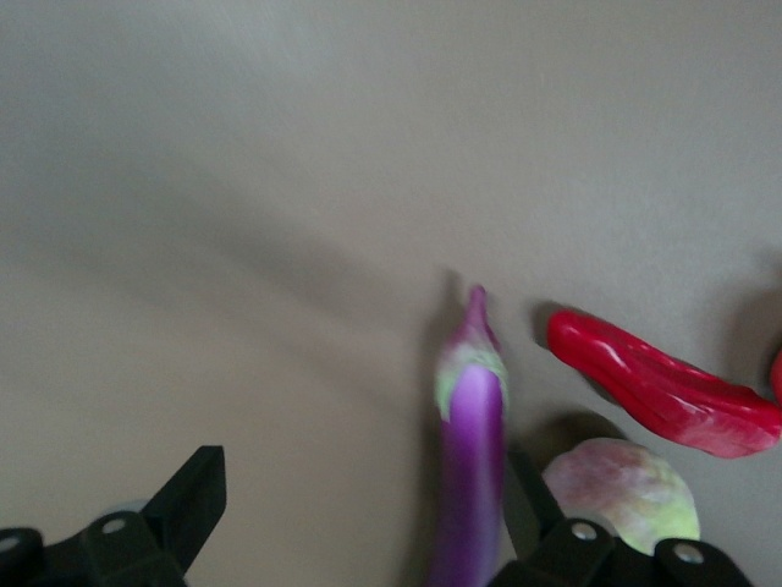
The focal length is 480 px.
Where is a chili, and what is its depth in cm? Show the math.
Location: (660, 391)
Edge pixels: (643, 424), (674, 357)
Apparent size = sqrt((674 - 643)**2 + (424 - 357)**2) = 74 px
Actual size ~ 3.9 cm
Distance = focal length * actual size / apparent size = 480 * 3.9 / 74 = 25.3 cm
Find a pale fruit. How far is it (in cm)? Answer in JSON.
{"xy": [618, 488], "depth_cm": 23.7}
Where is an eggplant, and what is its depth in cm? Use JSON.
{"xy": [471, 488], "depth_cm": 26.1}
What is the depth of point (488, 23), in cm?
23.5
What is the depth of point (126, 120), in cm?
25.5
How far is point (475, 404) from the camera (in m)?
0.24
